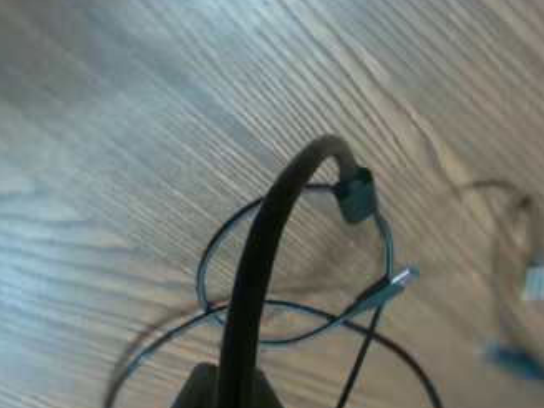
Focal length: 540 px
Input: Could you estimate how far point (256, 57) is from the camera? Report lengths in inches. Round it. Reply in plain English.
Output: The camera sees point (256, 57) at a depth of 11 in.
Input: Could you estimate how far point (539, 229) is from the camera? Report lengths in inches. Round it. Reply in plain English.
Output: The camera sees point (539, 229) at a depth of 16 in.
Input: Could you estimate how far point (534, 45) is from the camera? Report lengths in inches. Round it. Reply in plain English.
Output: The camera sees point (534, 45) at a depth of 13 in.
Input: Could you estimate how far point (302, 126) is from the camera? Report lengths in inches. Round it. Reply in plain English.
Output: The camera sees point (302, 126) at a depth of 12 in.
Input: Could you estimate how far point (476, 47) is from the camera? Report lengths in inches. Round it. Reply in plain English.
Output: The camera sees point (476, 47) at a depth of 12 in.
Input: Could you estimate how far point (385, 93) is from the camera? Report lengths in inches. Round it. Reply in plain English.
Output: The camera sees point (385, 93) at a depth of 12 in.
